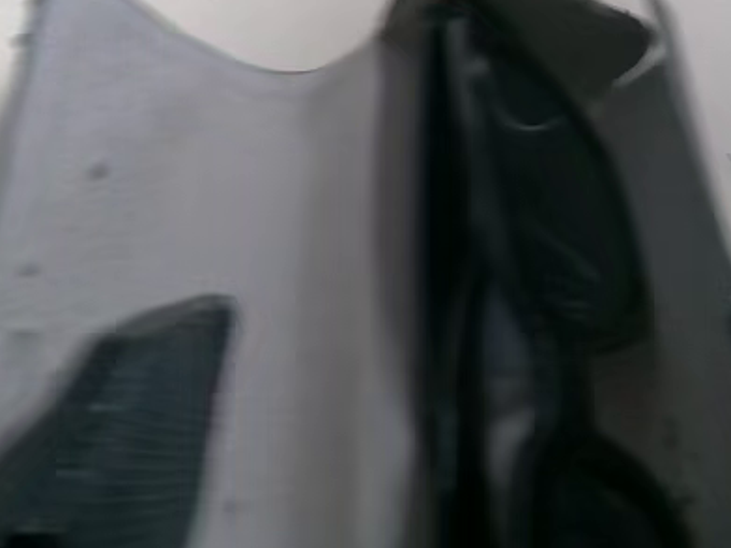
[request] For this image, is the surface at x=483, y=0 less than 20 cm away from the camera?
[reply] yep
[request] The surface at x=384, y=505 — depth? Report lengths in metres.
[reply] 0.103 m
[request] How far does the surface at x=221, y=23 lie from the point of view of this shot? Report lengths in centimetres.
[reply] 15.5 cm
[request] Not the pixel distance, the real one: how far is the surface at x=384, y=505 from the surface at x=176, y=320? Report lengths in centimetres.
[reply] 4.0 cm
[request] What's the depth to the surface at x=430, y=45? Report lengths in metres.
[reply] 0.121 m
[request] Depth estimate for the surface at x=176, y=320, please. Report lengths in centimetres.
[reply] 8.5 cm
